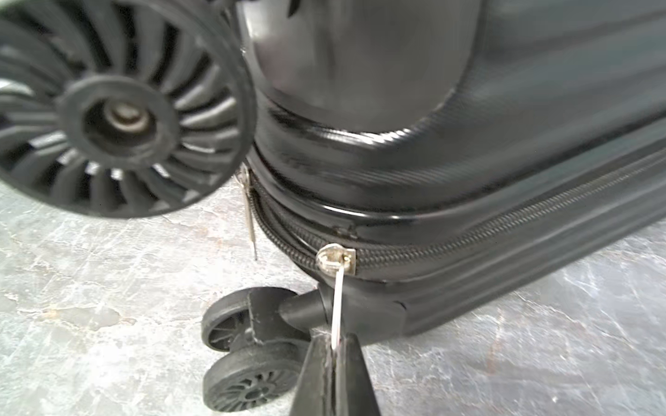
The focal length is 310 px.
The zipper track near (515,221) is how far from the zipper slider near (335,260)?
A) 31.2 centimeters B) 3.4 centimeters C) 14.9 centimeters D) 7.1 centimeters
D
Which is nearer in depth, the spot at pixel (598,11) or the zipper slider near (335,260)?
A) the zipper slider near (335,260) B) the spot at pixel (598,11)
B
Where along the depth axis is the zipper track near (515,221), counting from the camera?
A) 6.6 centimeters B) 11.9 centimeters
B
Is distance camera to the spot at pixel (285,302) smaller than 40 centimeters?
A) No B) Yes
B
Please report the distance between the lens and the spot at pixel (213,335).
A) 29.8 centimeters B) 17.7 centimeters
B
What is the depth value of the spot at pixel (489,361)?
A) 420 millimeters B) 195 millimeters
B
